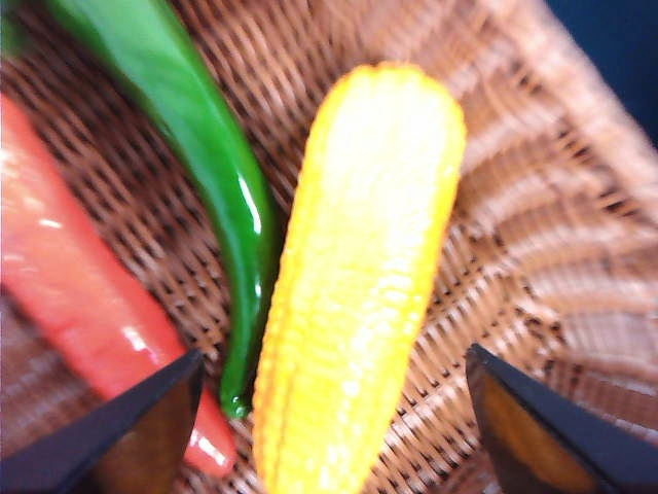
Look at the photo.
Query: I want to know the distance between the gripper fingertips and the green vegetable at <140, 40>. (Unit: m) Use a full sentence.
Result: The distance separating the green vegetable at <140, 40> from the fingertips is 0.109m.
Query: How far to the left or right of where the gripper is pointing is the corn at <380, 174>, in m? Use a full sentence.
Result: The TCP must translate sideways to align with the corn at <380, 174>, by 0.011m to the right.
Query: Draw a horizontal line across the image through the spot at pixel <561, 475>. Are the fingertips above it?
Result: Yes.
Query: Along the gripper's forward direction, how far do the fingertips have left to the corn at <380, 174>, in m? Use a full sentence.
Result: Moving straight along its axis, the tool tip reaches the level of the corn at <380, 174> after 0.019m.
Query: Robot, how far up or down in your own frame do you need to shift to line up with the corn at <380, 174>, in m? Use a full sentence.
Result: Relative to where the jaws point in the wrist view, the corn at <380, 174> is 0.045m up.
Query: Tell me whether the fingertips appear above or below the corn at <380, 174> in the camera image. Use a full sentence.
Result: The fingertips appear below the corn at <380, 174> in the camera image.
